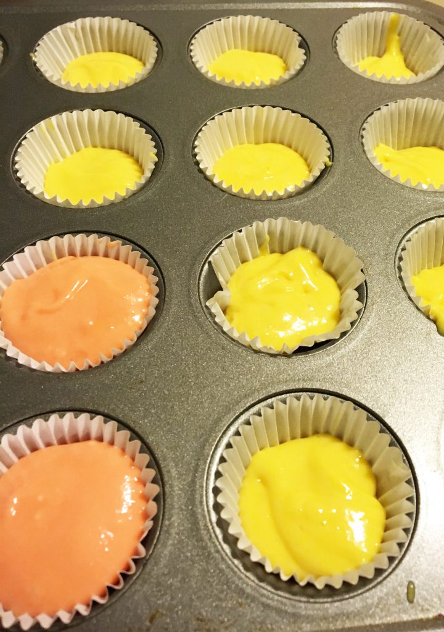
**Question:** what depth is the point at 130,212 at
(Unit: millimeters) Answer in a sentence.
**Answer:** From where the picture was taken, the point at 130,212 is about 350 millimeters away.

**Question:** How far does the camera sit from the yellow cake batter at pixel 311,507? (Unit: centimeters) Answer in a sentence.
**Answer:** Measured from the camera, the yellow cake batter at pixel 311,507 is 28.5 centimeters away.

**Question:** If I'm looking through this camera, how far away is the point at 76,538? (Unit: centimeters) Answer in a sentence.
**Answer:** The depth of the point at 76,538 is 27.3 centimeters.

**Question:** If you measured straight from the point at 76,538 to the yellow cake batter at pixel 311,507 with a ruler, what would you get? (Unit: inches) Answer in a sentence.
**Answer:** The point at 76,538 and the yellow cake batter at pixel 311,507 sit about 3.2 inches from each other.

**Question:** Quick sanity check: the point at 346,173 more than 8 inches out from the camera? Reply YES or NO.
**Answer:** YES

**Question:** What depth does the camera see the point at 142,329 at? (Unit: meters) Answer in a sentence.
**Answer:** Relative to the camera, the point at 142,329 sits at a depth of 0.321 meters.

